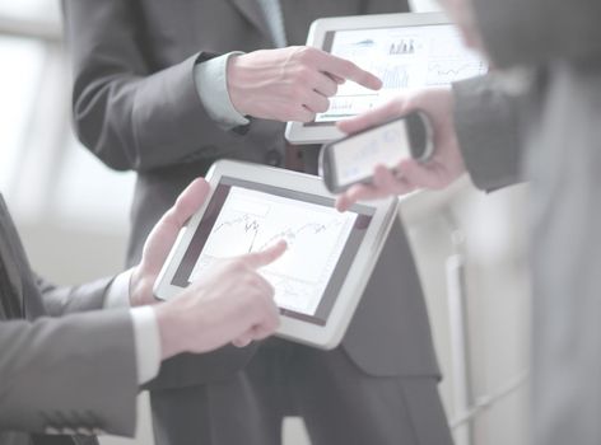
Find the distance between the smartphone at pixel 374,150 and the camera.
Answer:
Roughly 1.770 m
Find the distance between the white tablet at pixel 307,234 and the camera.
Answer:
Roughly 1.966 m
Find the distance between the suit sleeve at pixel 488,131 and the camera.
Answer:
Roughly 1.754 m
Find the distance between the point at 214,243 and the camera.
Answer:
Roughly 1.996 m
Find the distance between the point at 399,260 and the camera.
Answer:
Roughly 2.145 m
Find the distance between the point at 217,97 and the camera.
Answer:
Roughly 2.077 m
